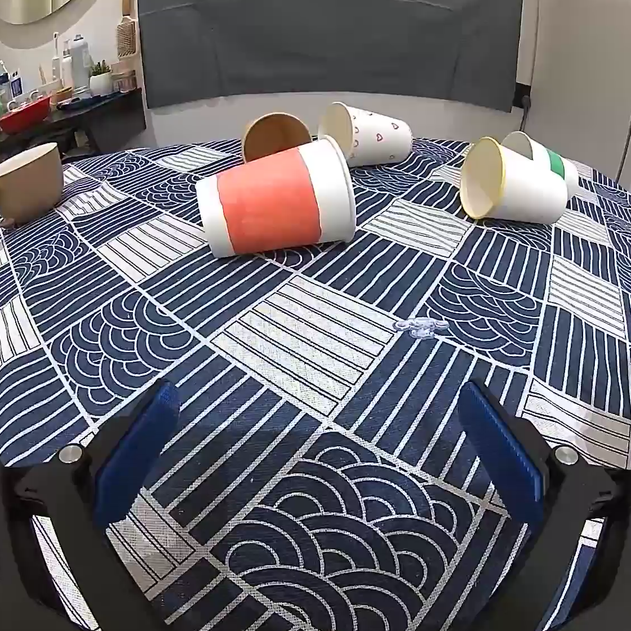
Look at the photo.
Operator: From the camera's view, which side of the beige mug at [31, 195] should you push, left or right, to slide it away from the heart-print cup at [369, 137]?
[A] left
[B] right
Robot: B
Operator: Tallying items from right to left across the image, does the beige mug get tallied before the brown cup at [275, 132]?
[A] no
[B] yes
Robot: A
